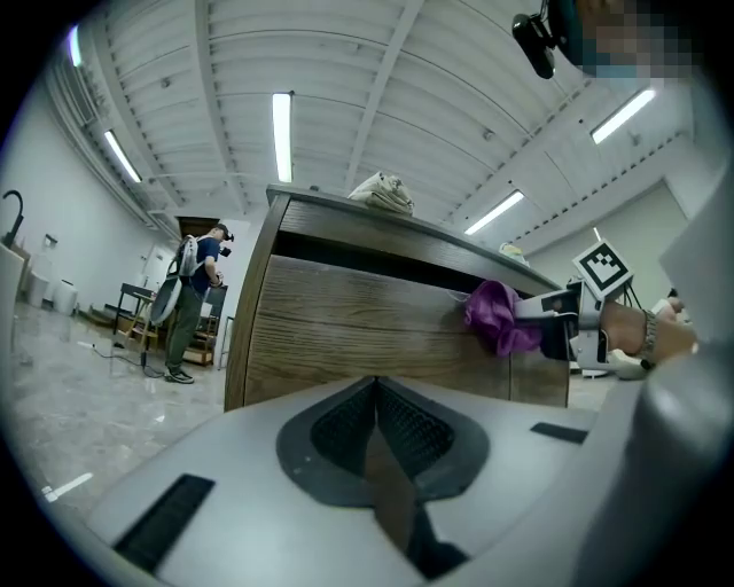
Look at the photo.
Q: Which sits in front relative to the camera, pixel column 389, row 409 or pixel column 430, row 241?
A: Pixel column 389, row 409.
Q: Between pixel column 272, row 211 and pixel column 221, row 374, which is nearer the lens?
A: Pixel column 272, row 211 is closest.
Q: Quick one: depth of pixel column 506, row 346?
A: It's about 215mm away.
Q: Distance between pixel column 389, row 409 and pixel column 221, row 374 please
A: Best guess: 2471mm.
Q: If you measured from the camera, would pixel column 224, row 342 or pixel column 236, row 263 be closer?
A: Pretty sure it's pixel column 224, row 342.
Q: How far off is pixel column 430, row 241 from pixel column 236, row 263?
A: roughly 3318mm
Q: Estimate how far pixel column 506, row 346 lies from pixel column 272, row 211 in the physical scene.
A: It's about 364mm.
